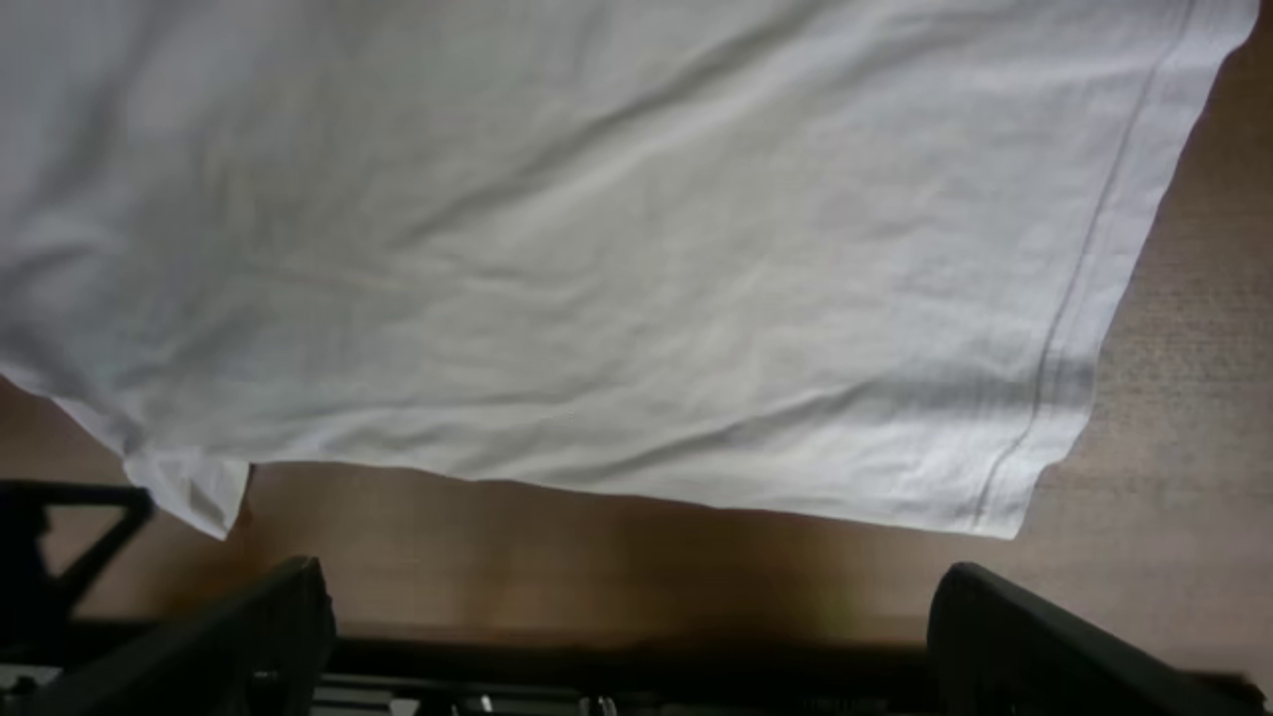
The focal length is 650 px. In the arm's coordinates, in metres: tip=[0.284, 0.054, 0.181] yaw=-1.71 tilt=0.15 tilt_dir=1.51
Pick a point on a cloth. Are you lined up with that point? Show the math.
Cloth: pixel (669, 249)
Going straight down, the gripper lands at: (705, 244)
Gap right in the picture ≈ -0.015 m
Gap up in the picture ≈ -0.003 m
Picture right, in the arm's axes = (cos(yaw), sin(yaw)) = (cos(-1.71), sin(-1.71)) = (-0.139, -0.990)
Picture up, in the arm's axes = (-sin(yaw), cos(yaw)) = (0.990, -0.139)
Move = gap right × picture right + gap up × picture up = -0.015 × (-0.139, -0.990) + (-0.003) × (0.990, -0.139) = (-0.001, 0.015) m
Goal = tip + move = (0.284, 0.054) + (-0.001, 0.015) = (0.283, 0.069) m
Distance to move = √((-0.001)² + 0.015²) = 0.015 m
Lined up (within 0.02 m)? 0.015 < 0.02, so yes
